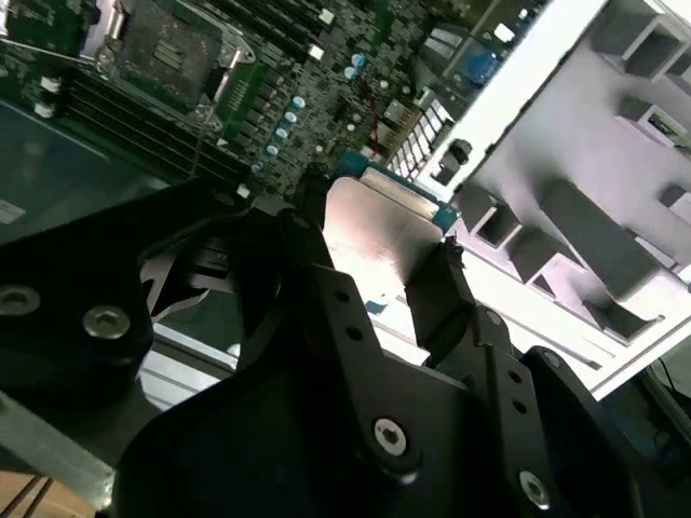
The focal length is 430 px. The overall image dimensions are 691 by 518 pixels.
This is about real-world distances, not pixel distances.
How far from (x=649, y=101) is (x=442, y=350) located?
1.007ft

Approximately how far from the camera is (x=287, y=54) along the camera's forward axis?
0.291 m

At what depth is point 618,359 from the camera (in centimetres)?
45.5

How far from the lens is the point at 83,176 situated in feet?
1.102

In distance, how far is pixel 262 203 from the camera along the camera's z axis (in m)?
0.119

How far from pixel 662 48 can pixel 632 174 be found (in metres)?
0.103

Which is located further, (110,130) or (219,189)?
(110,130)

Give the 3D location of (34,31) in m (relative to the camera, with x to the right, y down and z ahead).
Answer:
(-0.211, -0.153, 0.288)

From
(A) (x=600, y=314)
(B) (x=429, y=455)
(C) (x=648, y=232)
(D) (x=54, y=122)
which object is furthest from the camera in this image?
(A) (x=600, y=314)

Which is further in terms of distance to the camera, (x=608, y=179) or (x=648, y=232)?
(x=648, y=232)

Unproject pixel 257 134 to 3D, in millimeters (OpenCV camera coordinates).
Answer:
(-64, -92, 319)

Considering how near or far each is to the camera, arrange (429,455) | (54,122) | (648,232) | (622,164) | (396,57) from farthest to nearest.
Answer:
(648,232)
(622,164)
(54,122)
(396,57)
(429,455)

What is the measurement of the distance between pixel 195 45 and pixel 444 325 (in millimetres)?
262

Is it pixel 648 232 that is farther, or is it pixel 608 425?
pixel 648 232

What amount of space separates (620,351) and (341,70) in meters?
0.402

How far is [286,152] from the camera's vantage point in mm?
326

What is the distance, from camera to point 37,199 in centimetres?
34.6

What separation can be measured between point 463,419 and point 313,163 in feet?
0.896

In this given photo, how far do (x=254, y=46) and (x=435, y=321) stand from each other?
242 millimetres

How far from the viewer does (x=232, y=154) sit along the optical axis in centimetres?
32.8

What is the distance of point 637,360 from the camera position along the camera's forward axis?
454mm

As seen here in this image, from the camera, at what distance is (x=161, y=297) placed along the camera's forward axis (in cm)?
9.9

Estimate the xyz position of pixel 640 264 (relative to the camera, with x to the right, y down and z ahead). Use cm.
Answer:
(16.6, 0.4, 23.8)
